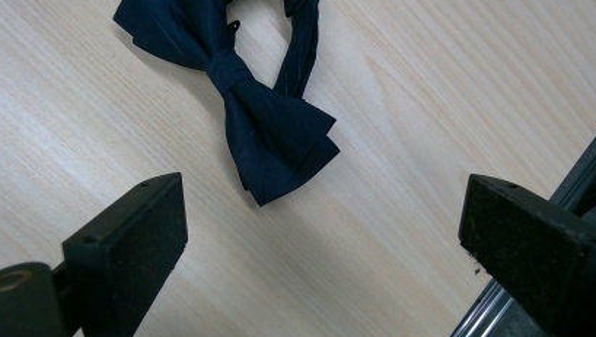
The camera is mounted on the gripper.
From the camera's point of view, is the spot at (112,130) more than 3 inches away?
yes
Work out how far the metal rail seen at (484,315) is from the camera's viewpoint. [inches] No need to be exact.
Roughly 7 inches.
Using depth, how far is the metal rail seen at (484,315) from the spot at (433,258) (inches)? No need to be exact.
They're about 2 inches apart.
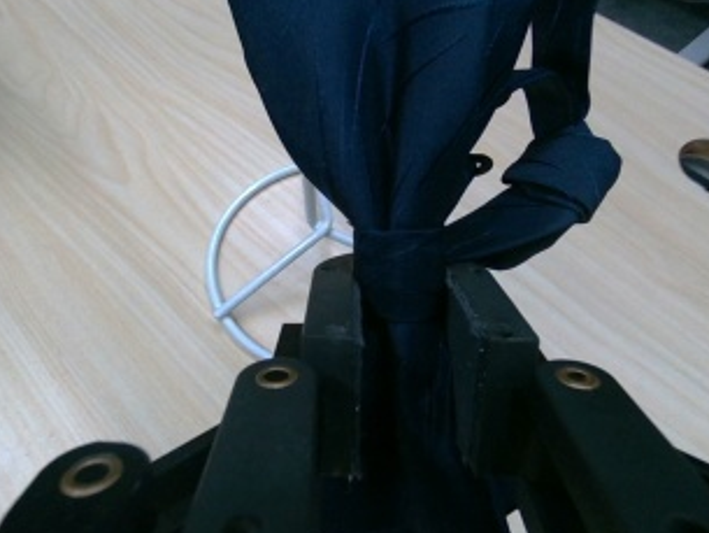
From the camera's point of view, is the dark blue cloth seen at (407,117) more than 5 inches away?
no
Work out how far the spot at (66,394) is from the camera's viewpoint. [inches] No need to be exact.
Roughly 10 inches.
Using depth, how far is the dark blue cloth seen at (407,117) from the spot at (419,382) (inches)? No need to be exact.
They're about 2 inches apart.
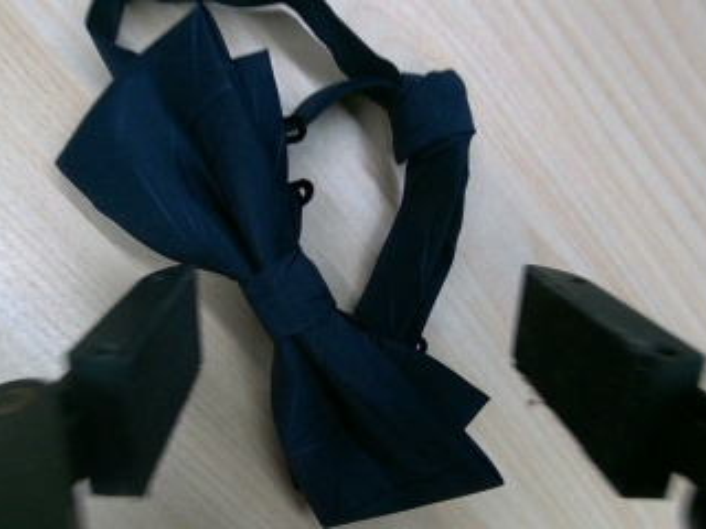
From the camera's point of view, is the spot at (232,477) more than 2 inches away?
yes
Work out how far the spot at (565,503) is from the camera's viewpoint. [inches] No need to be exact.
Roughly 6 inches.
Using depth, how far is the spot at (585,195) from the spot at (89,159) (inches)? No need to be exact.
They're about 6 inches apart.
